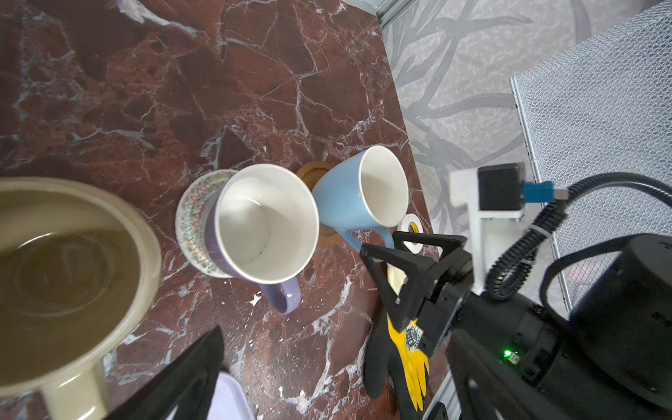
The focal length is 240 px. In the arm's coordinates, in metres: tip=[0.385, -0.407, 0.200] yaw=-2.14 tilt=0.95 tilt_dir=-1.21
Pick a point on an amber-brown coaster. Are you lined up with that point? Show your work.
Amber-brown coaster: at (313, 169)
Going straight down, the gripper lands at: (211, 302)
Error right in the picture ≈ 0.107 m
Error up in the picture ≈ 0.154 m
Picture right, in the arm's axes = (cos(yaw), sin(yaw)) = (cos(-2.14), sin(-2.14)) = (-0.539, -0.842)
Picture up, in the arm's axes = (-sin(yaw), cos(yaw)) = (0.842, -0.539)
Move = error right × picture right + error up × picture up = 0.107 × (-0.539, -0.842) + 0.154 × (0.842, -0.539) = (0.072, -0.173) m
Goal = tip + move = (0.385, -0.407) + (0.072, -0.173) = (0.457, -0.580) m
Distance to move = √(0.072² + (-0.173)²) = 0.187 m
Lined up (within 0.02 m)? 0.187 ≥ 0.02, so no
